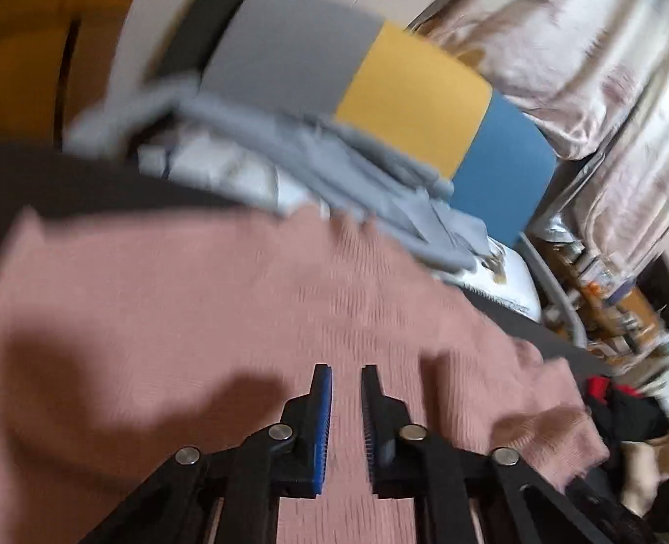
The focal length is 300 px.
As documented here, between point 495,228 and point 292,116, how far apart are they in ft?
2.32

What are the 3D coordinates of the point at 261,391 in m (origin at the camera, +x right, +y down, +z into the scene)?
(-0.042, 0.068, 0.161)

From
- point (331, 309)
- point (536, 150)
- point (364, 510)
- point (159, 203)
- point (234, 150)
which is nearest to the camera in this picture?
point (364, 510)

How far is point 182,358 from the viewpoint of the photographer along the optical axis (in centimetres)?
15.5

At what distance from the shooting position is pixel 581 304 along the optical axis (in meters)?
0.99

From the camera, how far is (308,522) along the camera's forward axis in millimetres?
119

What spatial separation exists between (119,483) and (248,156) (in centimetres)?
59.1

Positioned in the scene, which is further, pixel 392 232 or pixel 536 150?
pixel 536 150

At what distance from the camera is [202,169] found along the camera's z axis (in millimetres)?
504

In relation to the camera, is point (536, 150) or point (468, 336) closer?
point (468, 336)

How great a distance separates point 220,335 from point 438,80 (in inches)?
32.74

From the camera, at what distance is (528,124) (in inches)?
30.48

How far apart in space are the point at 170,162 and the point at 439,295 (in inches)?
20.24

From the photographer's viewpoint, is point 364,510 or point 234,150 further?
point 234,150

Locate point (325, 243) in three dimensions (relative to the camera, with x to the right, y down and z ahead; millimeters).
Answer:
(-9, -27, 295)

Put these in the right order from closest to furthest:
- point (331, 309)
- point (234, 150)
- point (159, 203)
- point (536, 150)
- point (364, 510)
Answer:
point (364, 510), point (331, 309), point (159, 203), point (234, 150), point (536, 150)

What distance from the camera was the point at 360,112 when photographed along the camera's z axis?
704mm

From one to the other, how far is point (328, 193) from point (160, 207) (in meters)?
0.36

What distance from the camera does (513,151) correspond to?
0.78 metres

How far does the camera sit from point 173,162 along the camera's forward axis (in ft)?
1.60

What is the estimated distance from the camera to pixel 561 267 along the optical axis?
1078 mm

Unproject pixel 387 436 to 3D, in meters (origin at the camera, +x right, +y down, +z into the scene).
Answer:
(0.014, 0.045, 0.074)

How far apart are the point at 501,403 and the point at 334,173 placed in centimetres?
52.1
